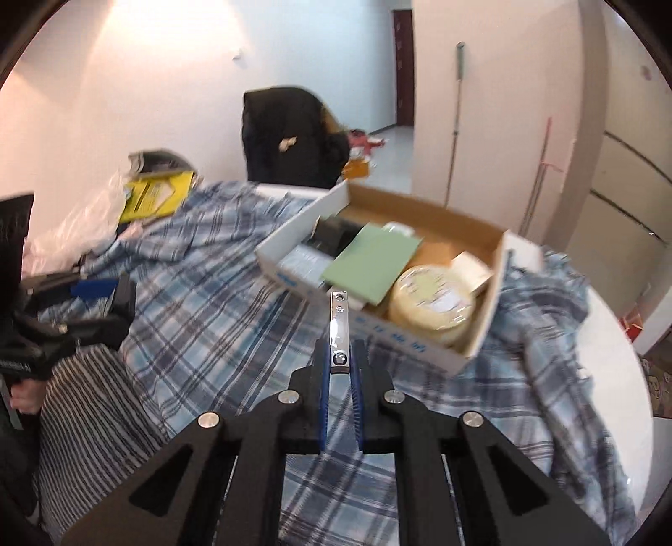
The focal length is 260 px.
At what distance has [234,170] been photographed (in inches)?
72.12

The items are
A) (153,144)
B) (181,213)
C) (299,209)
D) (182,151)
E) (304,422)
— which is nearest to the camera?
(304,422)

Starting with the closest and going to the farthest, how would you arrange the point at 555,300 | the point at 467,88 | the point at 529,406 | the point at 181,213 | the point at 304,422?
the point at 304,422
the point at 529,406
the point at 555,300
the point at 181,213
the point at 467,88

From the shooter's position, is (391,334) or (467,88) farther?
(467,88)

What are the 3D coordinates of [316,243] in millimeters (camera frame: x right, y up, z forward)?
(-23, 44, 304)

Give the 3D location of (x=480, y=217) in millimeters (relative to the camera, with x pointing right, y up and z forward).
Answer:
(903, 394, 1392)

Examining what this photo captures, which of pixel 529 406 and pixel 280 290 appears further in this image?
pixel 280 290

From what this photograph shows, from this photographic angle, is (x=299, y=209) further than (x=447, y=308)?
Yes

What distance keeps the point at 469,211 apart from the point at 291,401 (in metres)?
1.659

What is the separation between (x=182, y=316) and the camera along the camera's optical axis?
0.882 feet

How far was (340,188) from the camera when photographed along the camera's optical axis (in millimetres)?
361

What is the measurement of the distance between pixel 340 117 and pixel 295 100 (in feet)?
5.719

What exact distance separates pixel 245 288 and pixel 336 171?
132.8cm

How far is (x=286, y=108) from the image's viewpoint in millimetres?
1178

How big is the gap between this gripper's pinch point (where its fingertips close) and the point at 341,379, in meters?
0.094

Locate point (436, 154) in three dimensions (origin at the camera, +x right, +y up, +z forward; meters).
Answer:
(0.604, 0.754, 1.327)

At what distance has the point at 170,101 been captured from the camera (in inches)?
43.93

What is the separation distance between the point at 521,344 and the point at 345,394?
0.567ft

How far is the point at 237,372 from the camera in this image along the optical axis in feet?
0.713

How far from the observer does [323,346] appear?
111mm

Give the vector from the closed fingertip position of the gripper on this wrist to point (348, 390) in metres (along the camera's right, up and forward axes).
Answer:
(0.010, -0.055, 0.073)

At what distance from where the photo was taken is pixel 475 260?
255 mm

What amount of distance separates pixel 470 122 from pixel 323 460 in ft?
5.056

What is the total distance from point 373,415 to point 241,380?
0.174 metres

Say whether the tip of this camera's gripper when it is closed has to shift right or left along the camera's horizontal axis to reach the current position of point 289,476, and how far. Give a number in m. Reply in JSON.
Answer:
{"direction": "left", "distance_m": 0.035}

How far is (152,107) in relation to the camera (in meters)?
1.034

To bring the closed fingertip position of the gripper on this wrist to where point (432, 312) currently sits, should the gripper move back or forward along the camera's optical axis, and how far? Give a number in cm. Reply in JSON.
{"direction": "forward", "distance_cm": 6.2}
